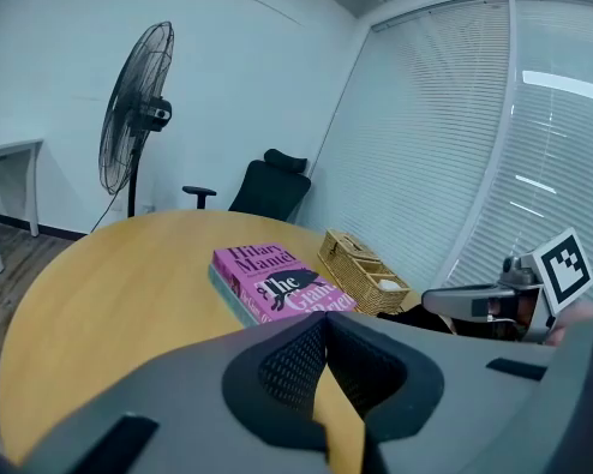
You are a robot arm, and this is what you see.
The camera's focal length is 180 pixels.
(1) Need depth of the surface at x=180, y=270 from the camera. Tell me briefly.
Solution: About 13.3 inches.
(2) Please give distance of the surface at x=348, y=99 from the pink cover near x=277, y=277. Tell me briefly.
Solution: My estimate is 52.1 inches.
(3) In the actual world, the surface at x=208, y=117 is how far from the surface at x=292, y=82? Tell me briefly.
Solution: About 26.3 inches apart.
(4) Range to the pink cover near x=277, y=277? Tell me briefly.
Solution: Depth: 12.5 inches.
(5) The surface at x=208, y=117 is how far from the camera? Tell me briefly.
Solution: 42.0 inches, roughly.
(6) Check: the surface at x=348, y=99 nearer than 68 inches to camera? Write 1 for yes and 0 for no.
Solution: 1
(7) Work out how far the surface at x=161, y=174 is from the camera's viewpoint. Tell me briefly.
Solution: 44.2 inches from the camera.
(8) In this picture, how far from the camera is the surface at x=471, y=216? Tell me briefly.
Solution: Close to 17.2 inches.
